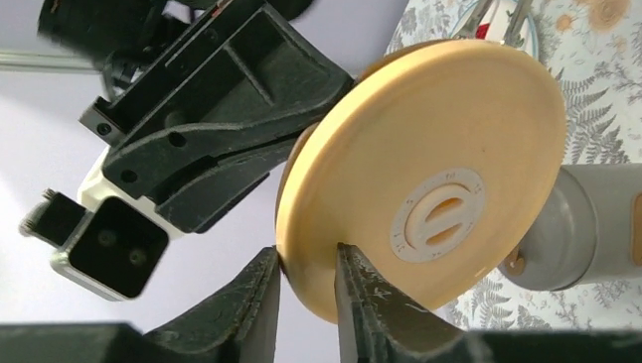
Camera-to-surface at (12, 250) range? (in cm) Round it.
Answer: 69cm
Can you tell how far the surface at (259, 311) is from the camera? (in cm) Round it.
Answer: 9cm
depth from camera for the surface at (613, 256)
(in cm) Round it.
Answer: 32cm
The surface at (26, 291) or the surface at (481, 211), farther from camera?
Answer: the surface at (26, 291)
